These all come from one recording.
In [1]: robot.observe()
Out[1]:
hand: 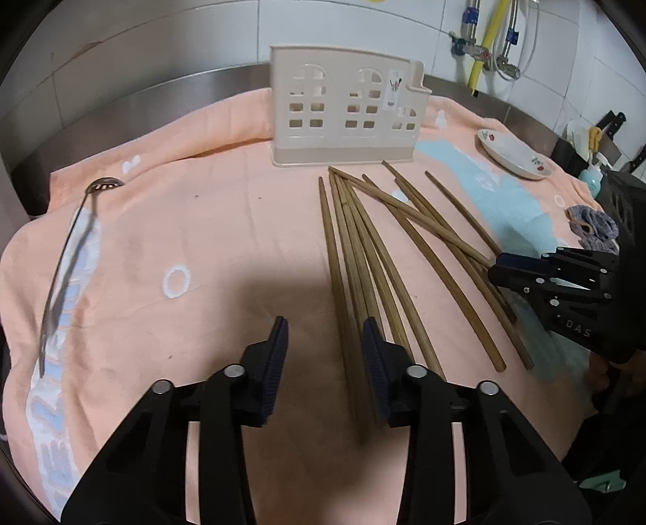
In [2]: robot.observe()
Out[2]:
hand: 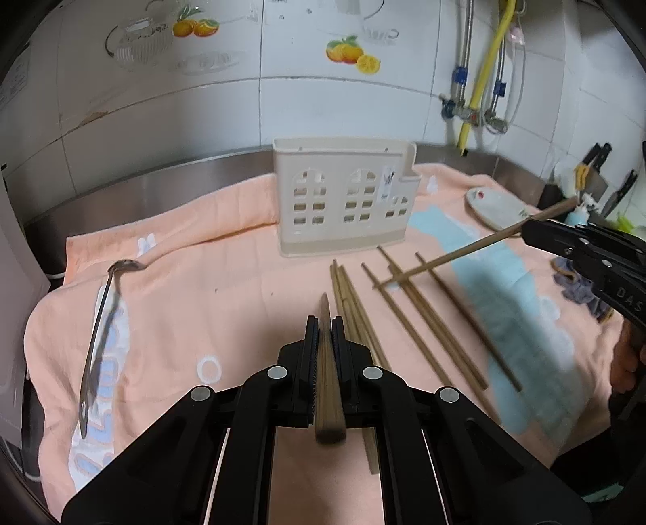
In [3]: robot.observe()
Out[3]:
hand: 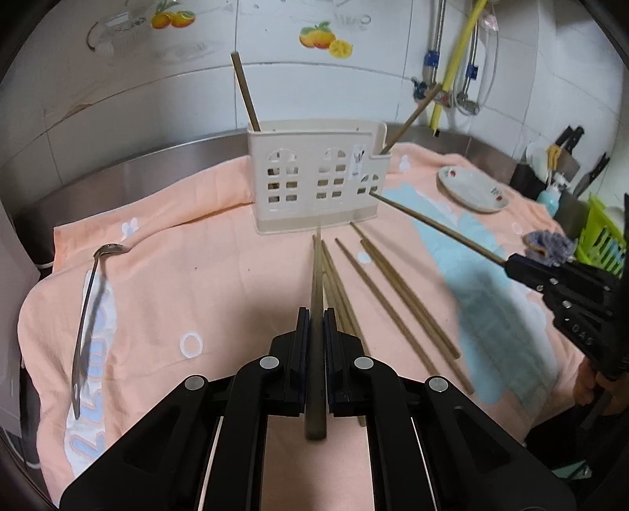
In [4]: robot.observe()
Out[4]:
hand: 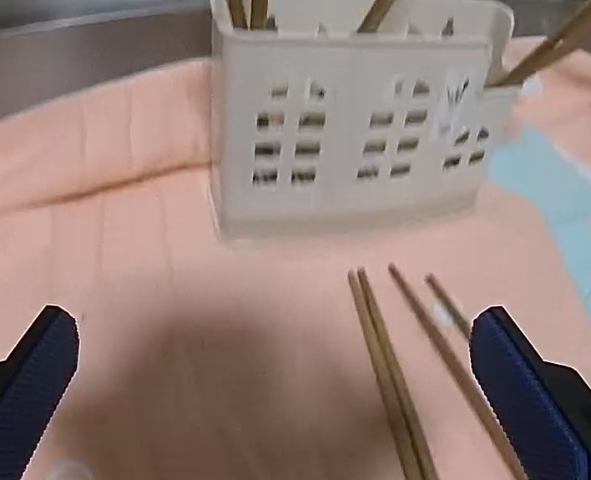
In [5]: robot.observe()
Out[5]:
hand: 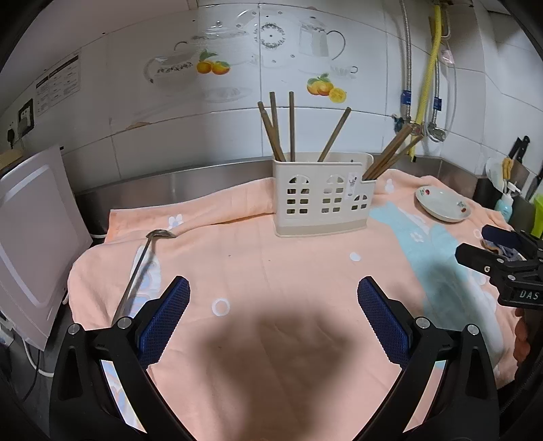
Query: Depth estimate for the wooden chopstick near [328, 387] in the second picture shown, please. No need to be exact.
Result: 78 mm
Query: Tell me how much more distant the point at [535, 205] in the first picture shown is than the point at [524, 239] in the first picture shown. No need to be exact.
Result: 59 mm
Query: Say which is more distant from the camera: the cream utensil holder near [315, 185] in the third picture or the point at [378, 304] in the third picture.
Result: The cream utensil holder near [315, 185] in the third picture
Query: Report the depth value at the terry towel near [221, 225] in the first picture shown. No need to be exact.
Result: 201 mm
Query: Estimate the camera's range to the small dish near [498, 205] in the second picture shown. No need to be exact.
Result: 483 mm
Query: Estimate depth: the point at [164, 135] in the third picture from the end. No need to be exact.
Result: 281 mm
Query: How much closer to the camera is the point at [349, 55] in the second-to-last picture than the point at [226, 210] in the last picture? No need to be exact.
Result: 169 mm
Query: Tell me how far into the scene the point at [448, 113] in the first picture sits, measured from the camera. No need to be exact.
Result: 397 mm
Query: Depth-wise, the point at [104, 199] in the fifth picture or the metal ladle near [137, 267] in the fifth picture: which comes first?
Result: The metal ladle near [137, 267] in the fifth picture
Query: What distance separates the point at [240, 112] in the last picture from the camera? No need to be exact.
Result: 376 mm
